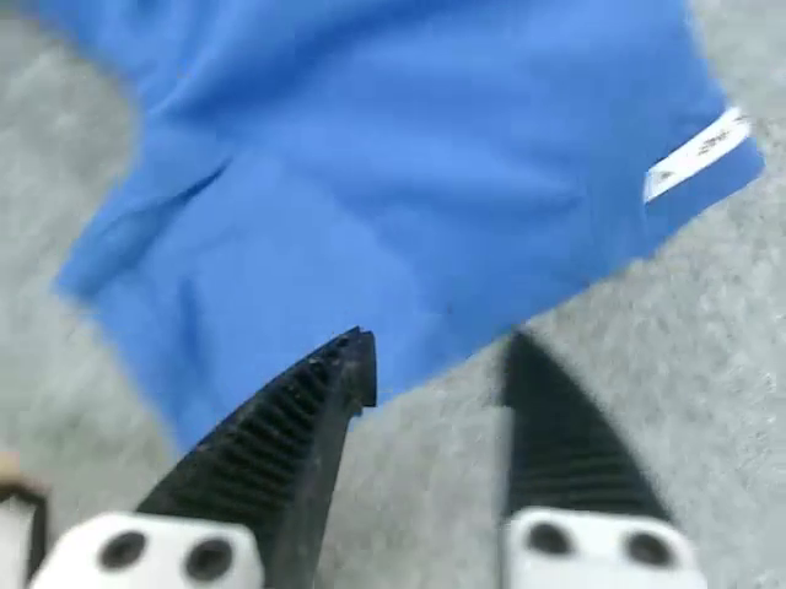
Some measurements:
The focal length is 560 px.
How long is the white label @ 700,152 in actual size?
0.051 metres.
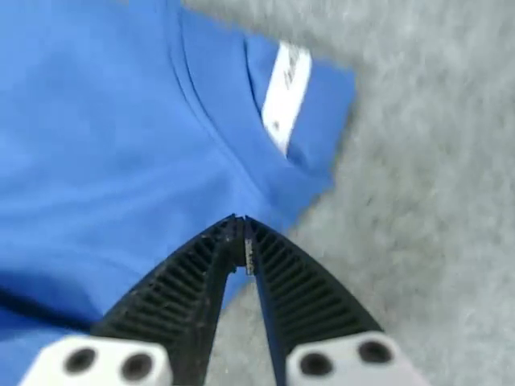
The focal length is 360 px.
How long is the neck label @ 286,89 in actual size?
0.035 metres.
